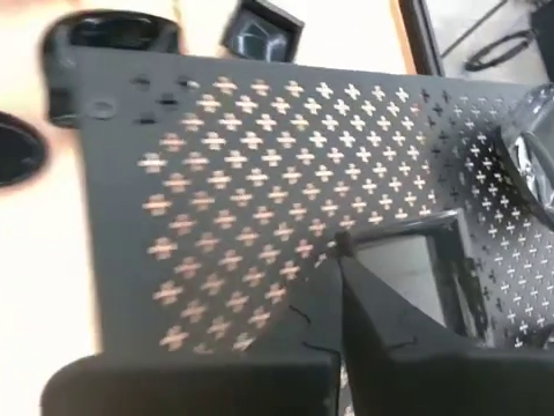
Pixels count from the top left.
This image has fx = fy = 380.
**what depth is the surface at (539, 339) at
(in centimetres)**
19 centimetres.

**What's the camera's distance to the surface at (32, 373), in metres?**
0.23 metres.

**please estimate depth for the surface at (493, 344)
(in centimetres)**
19 centimetres.

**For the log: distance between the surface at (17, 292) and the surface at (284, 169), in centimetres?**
19 centimetres.

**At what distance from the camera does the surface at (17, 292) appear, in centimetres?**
23 centimetres.

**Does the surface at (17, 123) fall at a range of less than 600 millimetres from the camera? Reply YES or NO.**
YES.

